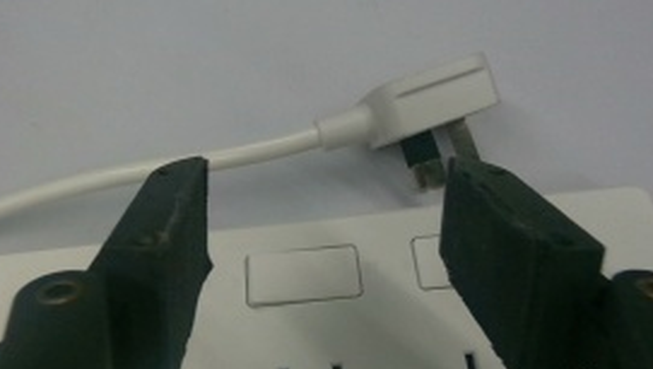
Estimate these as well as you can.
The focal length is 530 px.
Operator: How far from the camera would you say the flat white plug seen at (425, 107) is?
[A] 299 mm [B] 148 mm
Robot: [B]
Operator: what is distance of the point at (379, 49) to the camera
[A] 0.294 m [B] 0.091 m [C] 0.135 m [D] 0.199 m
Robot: [D]
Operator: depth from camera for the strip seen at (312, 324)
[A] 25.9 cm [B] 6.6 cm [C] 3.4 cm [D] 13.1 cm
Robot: [D]
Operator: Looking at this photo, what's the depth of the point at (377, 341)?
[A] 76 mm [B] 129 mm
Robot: [B]
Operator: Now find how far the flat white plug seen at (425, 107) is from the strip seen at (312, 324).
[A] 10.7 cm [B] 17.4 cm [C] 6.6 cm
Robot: [C]
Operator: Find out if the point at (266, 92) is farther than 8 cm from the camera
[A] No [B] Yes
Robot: [B]
